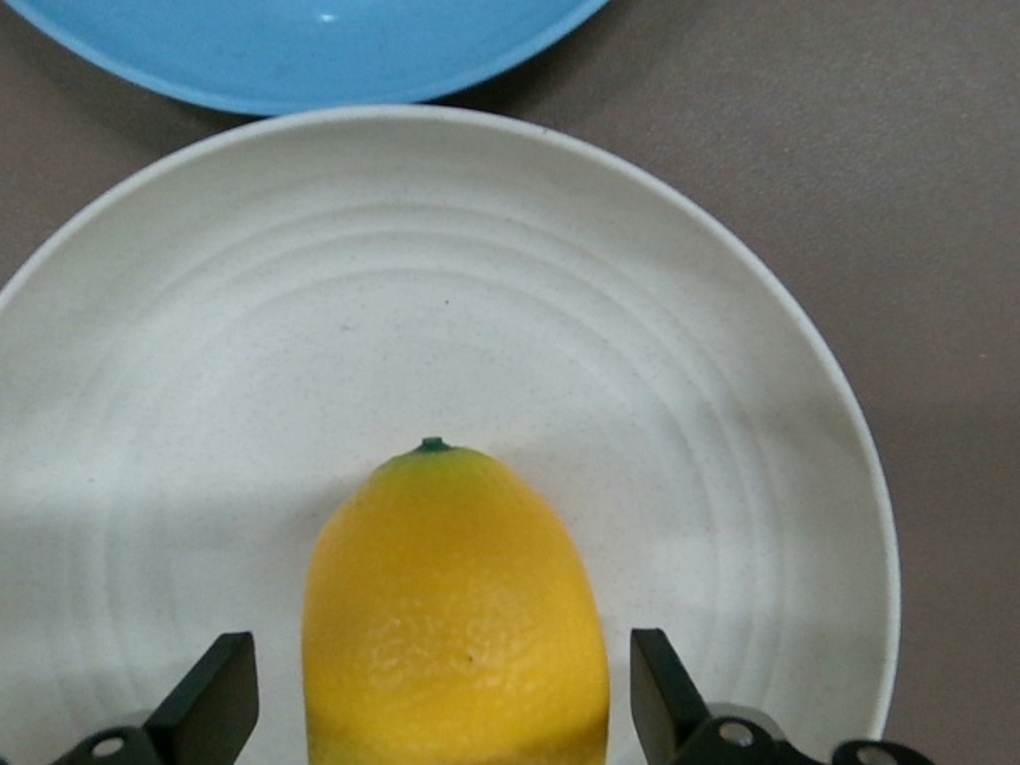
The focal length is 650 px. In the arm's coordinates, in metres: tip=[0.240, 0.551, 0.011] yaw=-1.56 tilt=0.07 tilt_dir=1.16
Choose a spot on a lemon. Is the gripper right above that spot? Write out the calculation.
Lemon: at (457, 673)
Going straight down, the gripper lands at: (443, 642)
Gap right in the image ≈ 0.009 m
Gap up in the image ≈ 0.019 m (as if seen from straight overhead; perspective puts the point's pixel below the landing spot)
Image right, in the arm's axes = (cos(yaw), sin(yaw)) = (cos(-1.56), sin(-1.56)) = (0.011, -1.000)
Image up, in the arm's axes = (-sin(yaw), cos(yaw)) = (1.000, 0.011)
Move = gap right * image right + gap up * image up = 0.009 * (0.011, -1.000) + 0.019 * (1.000, 0.011) = (0.019, -0.009) m
Target = tip + move = (0.240, 0.551) + (0.019, -0.009) = (0.259, 0.542) m
Length of the move = sqrt(0.019^2 + (-0.009)^2) = 0.021 m
Lined up (within 0.02 m)? 0.021 >= 0.02, so no
